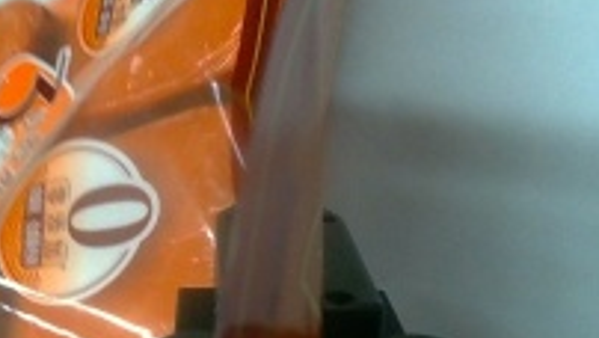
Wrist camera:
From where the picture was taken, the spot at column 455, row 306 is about 152 mm away.
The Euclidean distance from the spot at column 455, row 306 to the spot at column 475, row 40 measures 72 mm.
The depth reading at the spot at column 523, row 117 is 167 mm.
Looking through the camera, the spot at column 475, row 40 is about 180 mm away.
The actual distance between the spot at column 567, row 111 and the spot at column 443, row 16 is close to 43 mm.
